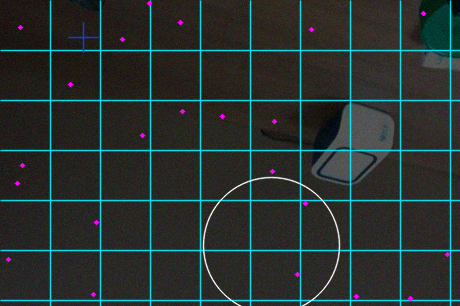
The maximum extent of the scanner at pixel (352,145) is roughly 14.6 cm.
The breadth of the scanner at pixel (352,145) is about 10.2 cm.
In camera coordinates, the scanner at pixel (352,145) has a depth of 51.2 cm.
